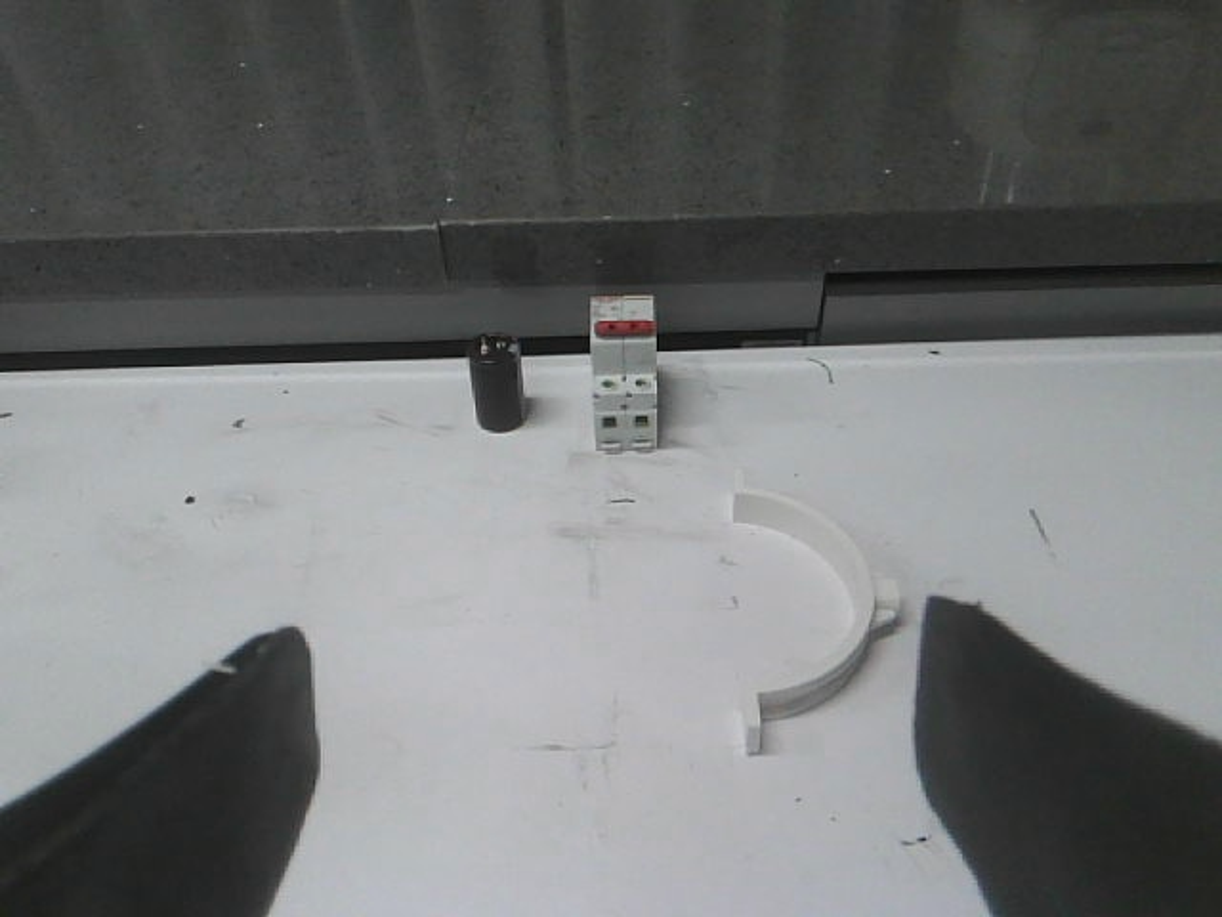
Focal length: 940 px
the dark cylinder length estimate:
0.057 m.
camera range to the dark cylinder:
0.511 m.
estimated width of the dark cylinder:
0.027 m.
